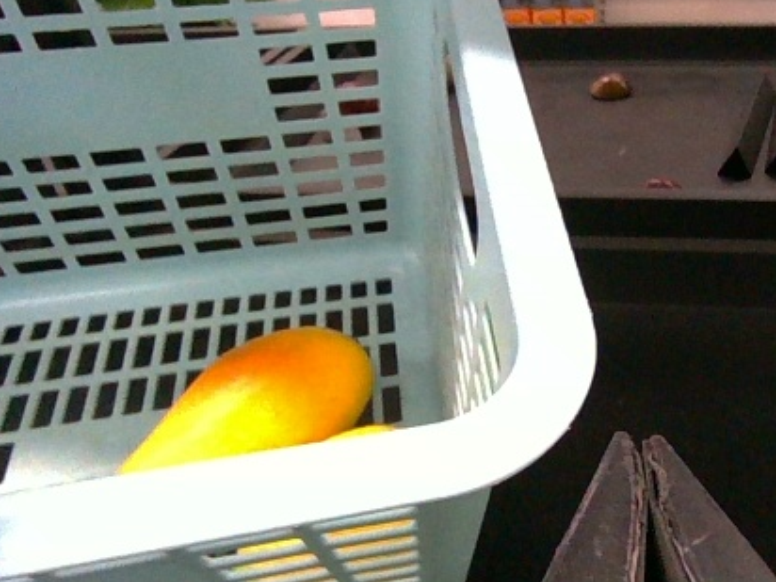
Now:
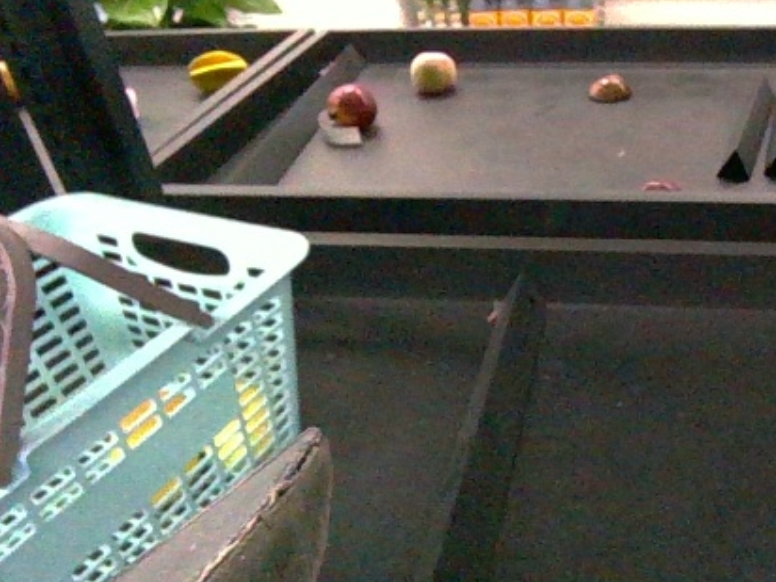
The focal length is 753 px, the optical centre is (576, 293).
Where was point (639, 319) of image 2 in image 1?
[641, 316]
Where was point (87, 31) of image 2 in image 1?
hidden
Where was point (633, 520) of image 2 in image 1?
hidden
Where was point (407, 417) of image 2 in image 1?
hidden
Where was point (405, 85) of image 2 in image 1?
hidden
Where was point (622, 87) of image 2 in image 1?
[623, 85]
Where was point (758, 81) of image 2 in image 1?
[759, 79]
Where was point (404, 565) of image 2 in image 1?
hidden
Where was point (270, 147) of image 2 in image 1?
hidden
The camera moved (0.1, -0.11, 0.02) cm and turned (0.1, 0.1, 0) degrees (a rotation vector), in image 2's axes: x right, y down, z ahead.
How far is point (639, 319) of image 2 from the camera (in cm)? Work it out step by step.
Same point in image 1: (641, 316)
Lens distortion: small
Without the rotation = (641, 316) rotated by (-0.1, -0.1, 0) degrees = (640, 317)
Shift in y = 317 - 319 = -2 px, too small to triangulate
Estimated depth ≈ 81.1 cm
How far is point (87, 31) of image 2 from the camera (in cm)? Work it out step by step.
Same point in image 1: hidden, so can't triangulate
Estimated depth ≈ 81.1 cm
